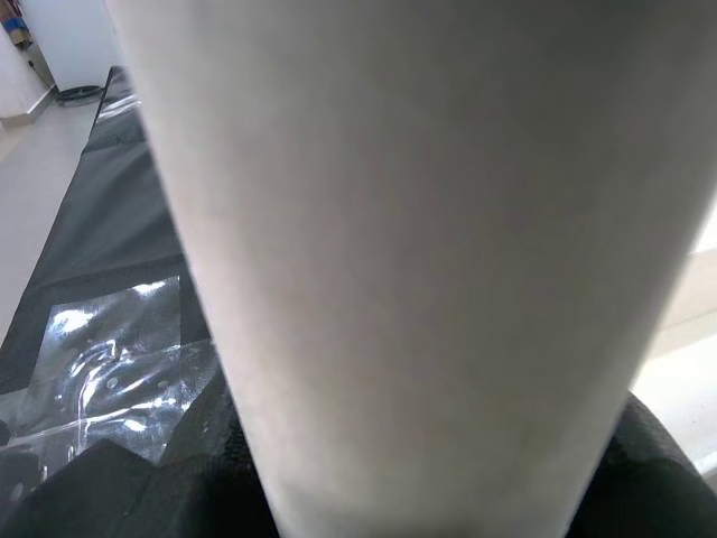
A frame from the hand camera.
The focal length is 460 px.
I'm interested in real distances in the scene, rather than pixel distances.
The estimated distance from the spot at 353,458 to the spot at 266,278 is 3 centimetres.
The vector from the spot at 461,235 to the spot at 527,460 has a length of 4 centimetres.
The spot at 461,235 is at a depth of 5 centimetres.
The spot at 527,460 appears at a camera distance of 6 centimetres.
